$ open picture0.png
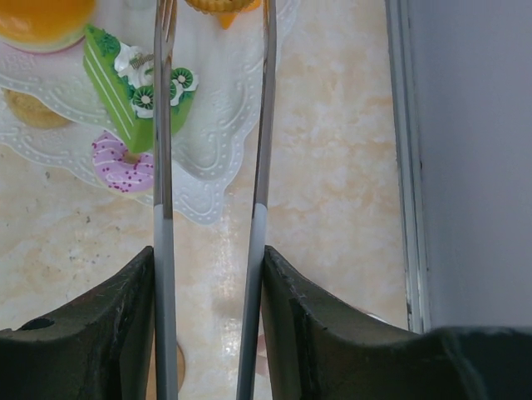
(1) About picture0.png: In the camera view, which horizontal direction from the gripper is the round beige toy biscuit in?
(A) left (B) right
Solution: A
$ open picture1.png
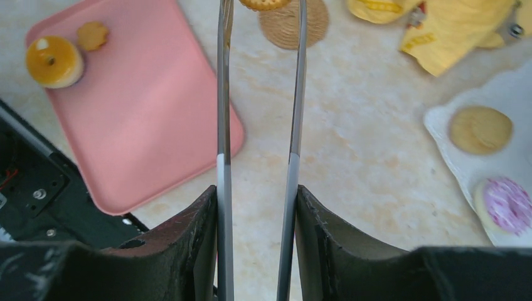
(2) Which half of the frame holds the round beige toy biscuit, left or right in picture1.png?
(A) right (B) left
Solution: A
